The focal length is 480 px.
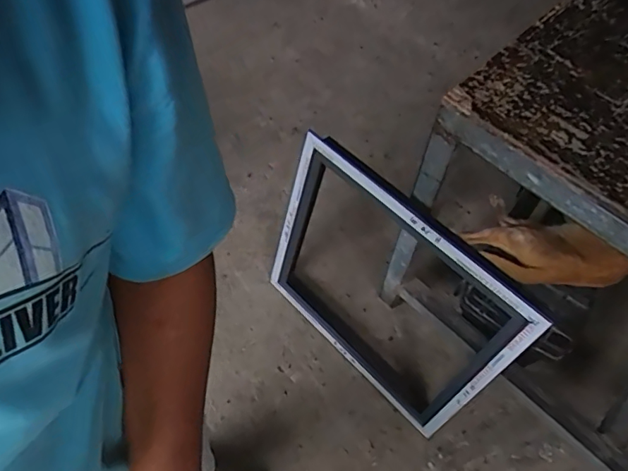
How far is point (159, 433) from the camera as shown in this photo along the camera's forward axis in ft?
1.104

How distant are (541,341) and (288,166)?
0.953 metres

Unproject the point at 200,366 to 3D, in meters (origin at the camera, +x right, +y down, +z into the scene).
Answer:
(-0.086, 0.100, 0.363)

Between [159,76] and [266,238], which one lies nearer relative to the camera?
[159,76]

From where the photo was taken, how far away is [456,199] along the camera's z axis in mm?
1638

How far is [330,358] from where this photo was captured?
1.294 metres

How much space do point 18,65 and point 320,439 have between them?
116.5 cm

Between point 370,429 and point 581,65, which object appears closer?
point 581,65

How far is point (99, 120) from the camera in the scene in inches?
7.70

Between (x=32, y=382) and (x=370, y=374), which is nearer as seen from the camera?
(x=32, y=382)

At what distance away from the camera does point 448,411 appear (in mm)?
1114

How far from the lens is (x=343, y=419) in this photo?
1212mm

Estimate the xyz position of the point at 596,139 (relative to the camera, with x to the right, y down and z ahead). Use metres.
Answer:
(0.397, -0.134, 0.673)

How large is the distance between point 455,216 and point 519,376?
2.189 feet

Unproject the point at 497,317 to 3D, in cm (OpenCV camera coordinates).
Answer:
(42.8, 19.2, 112.0)

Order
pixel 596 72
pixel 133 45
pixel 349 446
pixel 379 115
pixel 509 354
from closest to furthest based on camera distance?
pixel 133 45 < pixel 596 72 < pixel 509 354 < pixel 349 446 < pixel 379 115

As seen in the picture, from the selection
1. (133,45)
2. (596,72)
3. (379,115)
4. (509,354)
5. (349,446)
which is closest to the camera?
(133,45)

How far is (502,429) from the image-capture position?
48.53 inches

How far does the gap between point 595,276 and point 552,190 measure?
0.500 m

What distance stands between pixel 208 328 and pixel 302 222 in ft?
2.674

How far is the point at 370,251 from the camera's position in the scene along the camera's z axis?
1.404 m

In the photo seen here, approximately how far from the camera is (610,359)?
1.449 m

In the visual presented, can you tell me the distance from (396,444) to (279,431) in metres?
0.293
